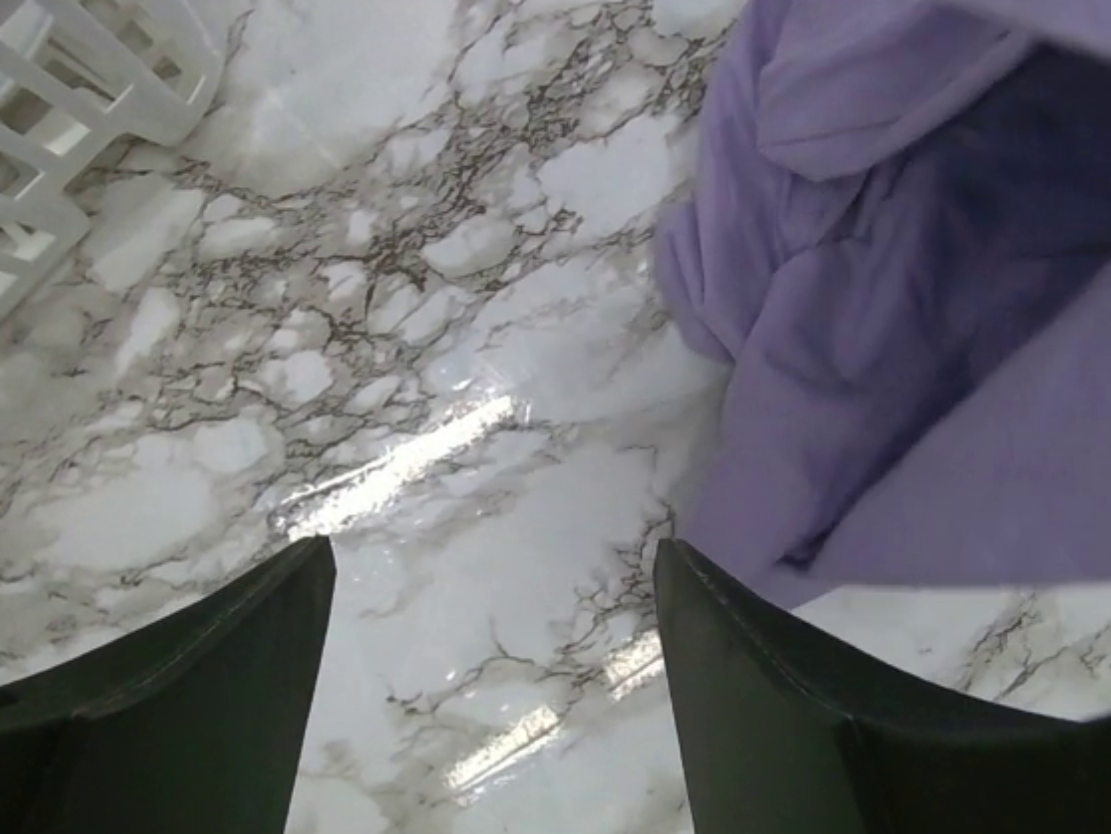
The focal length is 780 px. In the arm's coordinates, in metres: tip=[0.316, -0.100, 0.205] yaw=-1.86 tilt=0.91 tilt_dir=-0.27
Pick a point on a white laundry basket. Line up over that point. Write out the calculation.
White laundry basket: at (16, 70)
Where the gripper would land: (518, 515)
Offset right in the image ≈ -0.142 m
Offset up in the image ≈ 0.134 m
Image right, in the arm's axes = (cos(yaw), sin(yaw)) = (cos(-1.86), sin(-1.86)) = (-0.285, -0.958)
Image up, in the arm's axes = (-sin(yaw), cos(yaw)) = (0.958, -0.285)
Move = offset right × image right + offset up × image up = -0.142 × (-0.285, -0.958) + 0.134 × (0.958, -0.285) = (0.169, 0.098) m
Target = tip + move = (0.316, -0.100) + (0.169, 0.098) = (0.485, -0.002) m
Distance to move = √(0.169² + 0.098²) = 0.195 m
Lined up before the move (within 0.02 m)? 0.195 ≥ 0.02, so no
